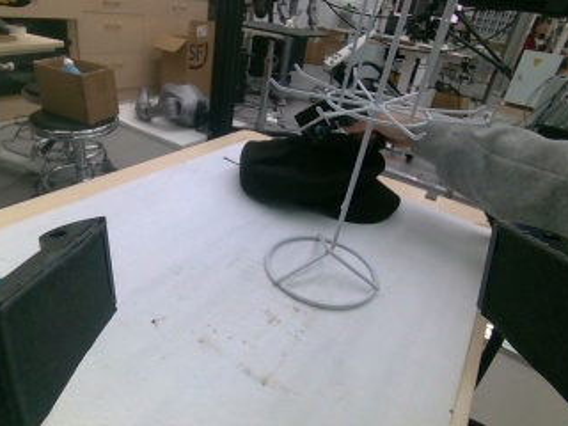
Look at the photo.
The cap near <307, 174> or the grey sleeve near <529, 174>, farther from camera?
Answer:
The cap
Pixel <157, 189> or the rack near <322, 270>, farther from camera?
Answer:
Pixel <157, 189>
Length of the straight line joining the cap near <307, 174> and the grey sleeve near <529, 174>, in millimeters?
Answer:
285 mm
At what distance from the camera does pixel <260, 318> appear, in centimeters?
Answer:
39.2 cm
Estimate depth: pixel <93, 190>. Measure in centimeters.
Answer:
56.0 cm
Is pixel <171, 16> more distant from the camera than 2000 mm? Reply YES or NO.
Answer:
YES
